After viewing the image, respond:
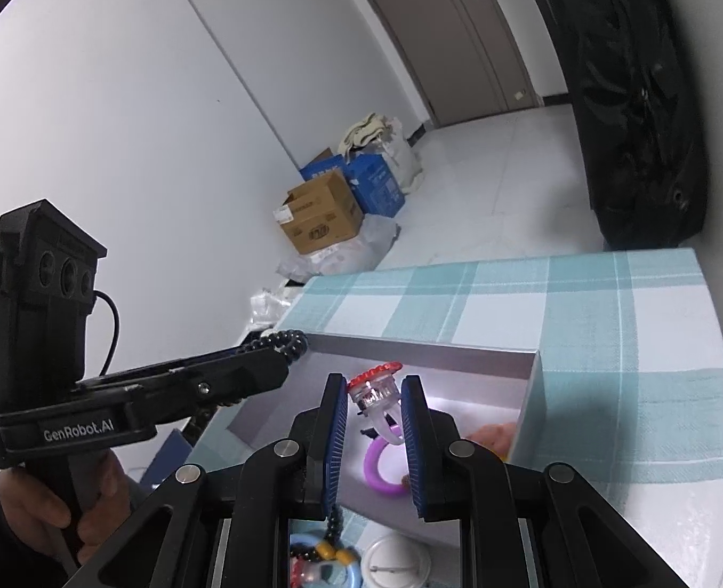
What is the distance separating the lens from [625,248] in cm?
34.5

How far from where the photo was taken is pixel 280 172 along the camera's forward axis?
4.254 ft

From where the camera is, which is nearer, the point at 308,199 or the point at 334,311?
the point at 334,311

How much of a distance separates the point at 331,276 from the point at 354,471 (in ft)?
0.87

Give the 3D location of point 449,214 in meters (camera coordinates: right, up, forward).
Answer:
(0.350, 0.317, 1.254)

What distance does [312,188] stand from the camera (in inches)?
46.11

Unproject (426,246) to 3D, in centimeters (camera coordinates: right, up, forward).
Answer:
(23.4, 17.2, 116.1)

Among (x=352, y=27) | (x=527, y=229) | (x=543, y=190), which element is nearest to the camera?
(x=527, y=229)

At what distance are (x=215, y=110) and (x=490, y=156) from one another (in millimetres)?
1317

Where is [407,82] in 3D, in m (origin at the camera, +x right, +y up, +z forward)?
(0.327, 1.579, 2.072)

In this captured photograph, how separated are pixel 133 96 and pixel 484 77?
83.30 inches

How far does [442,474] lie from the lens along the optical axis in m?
0.07

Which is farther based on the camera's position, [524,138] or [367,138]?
[524,138]

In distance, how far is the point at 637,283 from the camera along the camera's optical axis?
0.612ft

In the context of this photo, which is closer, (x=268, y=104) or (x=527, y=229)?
(x=527, y=229)

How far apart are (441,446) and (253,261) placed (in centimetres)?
121.4

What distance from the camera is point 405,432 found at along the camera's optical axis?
0.328 ft

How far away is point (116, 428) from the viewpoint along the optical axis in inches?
3.13

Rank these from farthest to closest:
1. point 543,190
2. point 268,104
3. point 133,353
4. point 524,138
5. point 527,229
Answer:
point 524,138 → point 268,104 → point 543,190 → point 527,229 → point 133,353

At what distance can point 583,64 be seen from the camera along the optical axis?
22.7 cm

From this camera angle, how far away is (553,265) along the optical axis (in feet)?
0.82

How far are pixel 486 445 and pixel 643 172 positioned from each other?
0.34 m

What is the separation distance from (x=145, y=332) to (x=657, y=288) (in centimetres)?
116.1
